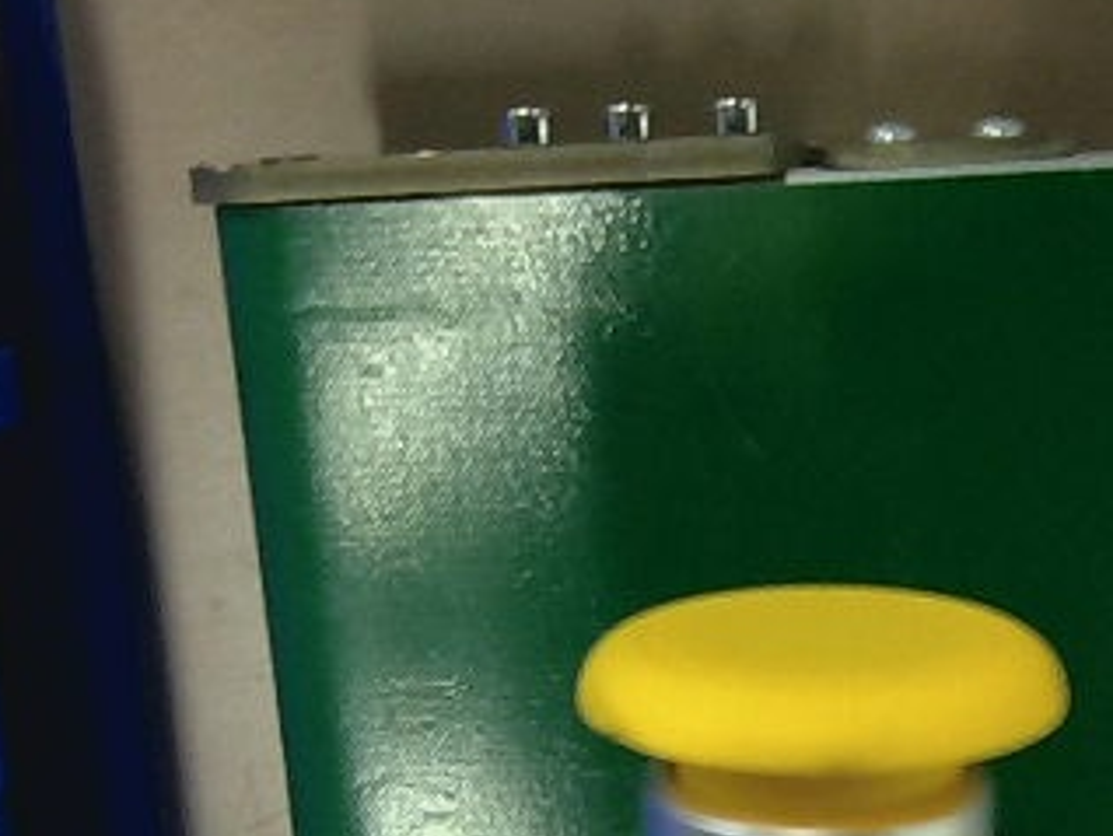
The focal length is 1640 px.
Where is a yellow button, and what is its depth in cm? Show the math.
Pixel: (792, 683)
Edges: (579, 682), (1065, 682)
Size in the image = 1065 - 579 = 486 px
True size ~ 4.6 cm
Distance = focal length * true size / size in the image = 1640 * 4.6 / 486 = 15.5 cm
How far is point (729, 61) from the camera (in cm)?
28.9
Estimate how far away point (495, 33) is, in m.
0.288
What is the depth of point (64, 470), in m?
0.313
